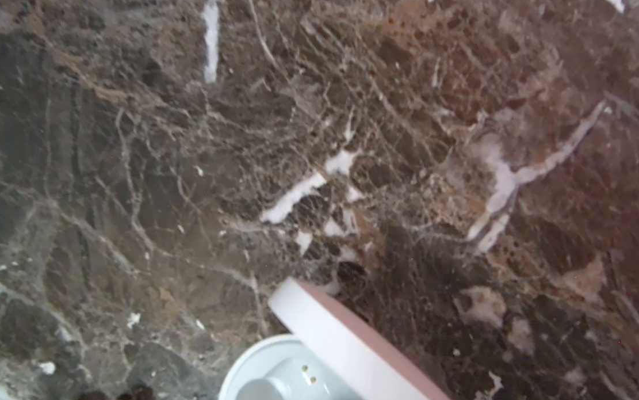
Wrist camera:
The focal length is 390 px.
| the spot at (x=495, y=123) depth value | 0.14 metres |
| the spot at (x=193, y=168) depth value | 0.14 metres |
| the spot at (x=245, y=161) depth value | 0.14 metres |
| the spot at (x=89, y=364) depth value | 0.13 metres |
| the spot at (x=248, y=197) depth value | 0.14 metres |
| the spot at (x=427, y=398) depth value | 0.07 metres |
